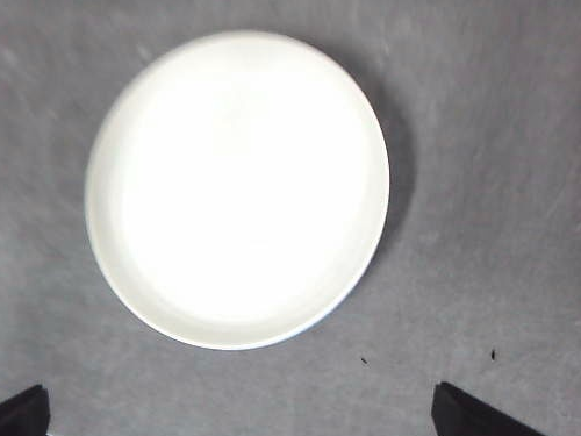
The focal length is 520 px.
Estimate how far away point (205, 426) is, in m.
0.364
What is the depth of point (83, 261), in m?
0.397
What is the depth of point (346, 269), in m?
0.322
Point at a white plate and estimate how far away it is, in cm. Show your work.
Location: (237, 190)
Edge pixels: (237, 31), (237, 349)
Size in the image = 349 - 31 = 318 px
Real size: about 21.0 cm
Distance = focal length * real size / size in the image = 520 * 21.0 / 318 = 34.3 cm
